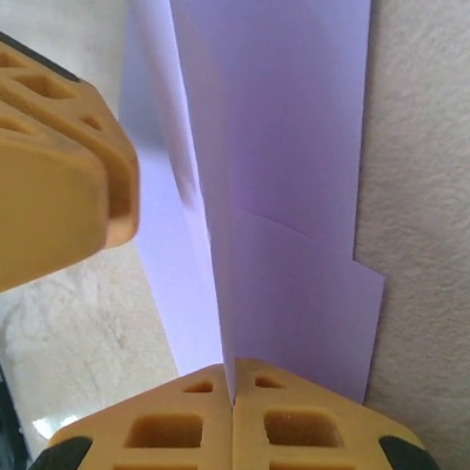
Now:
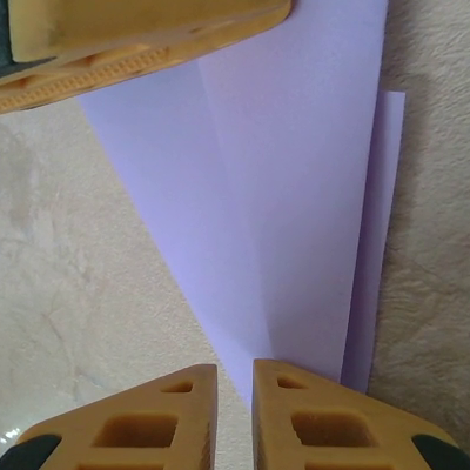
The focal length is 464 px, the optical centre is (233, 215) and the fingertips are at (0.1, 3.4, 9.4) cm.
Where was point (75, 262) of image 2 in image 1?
[113, 327]
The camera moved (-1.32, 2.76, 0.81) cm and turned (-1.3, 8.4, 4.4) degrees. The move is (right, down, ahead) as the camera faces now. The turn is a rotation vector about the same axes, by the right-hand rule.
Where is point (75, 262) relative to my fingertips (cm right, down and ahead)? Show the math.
Match in image 1: (113, 327)
Lens distortion: small
Corrected for the turn = (113, 327) rotated by (1.3, -8.4, -4.4) degrees = (47, 333)
Shift in y = 333 − 262 = 71 px
Pixels from centre = 333 − 215 = 118 px
Depth = (focal length × move down − pixels from centre × move ahead) / shift = (464 × 2.76 − 118 × 0.81) / 71 = (1280.64 − 95.58) / 71 = 1185.06 / 71 = 16.7 cm
Right of the camera = (x − centre x) × depth / focal length = (75 − 233) × 16.7 / 464 = -5.7 cm
Down from the camera = (y − centre y) × depth / focal length = (262 − 215) × 16.7 / 464 = 1.7 cm
Offset = (right, down, depth) − fingertips = (-5.7, 1.7, 16.7) − (0.1, 3.4, 9.4) = (-5.8, -1.7, 7.3) cm
Would the fingertips close on that exact spot? no
